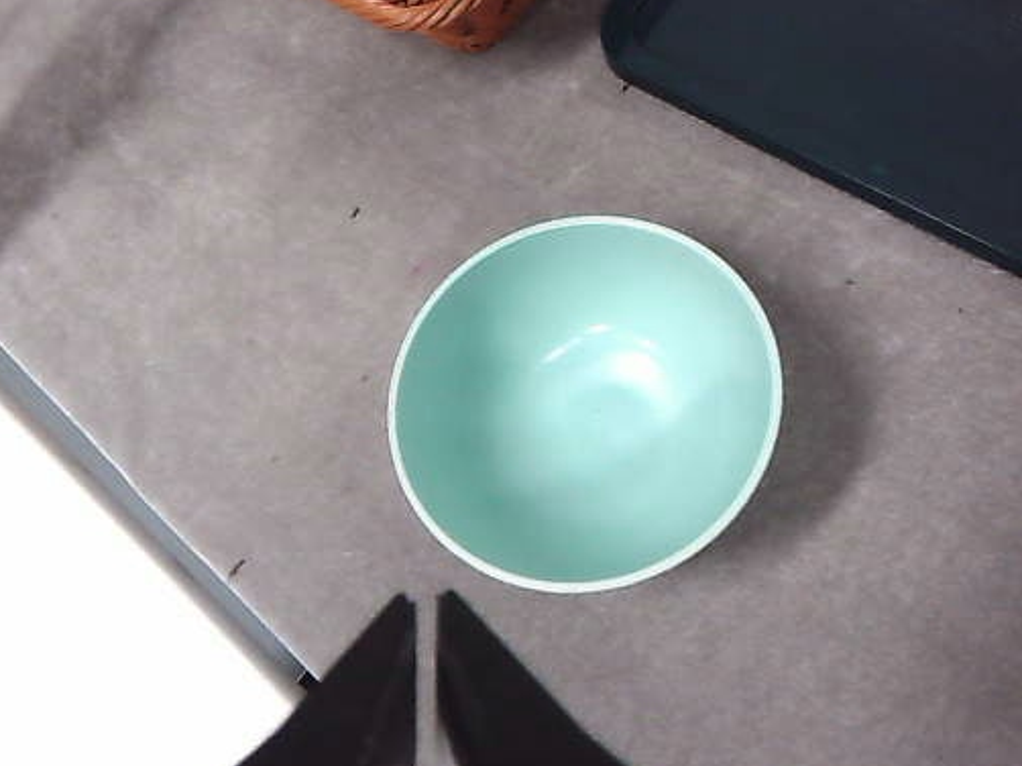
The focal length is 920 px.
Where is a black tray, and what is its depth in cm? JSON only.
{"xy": [878, 49], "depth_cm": 33.1}
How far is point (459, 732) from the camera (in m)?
0.095
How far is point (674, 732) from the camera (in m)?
0.292
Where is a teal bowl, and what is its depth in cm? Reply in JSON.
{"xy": [583, 406], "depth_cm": 33.3}
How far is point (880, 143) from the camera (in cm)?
31.9
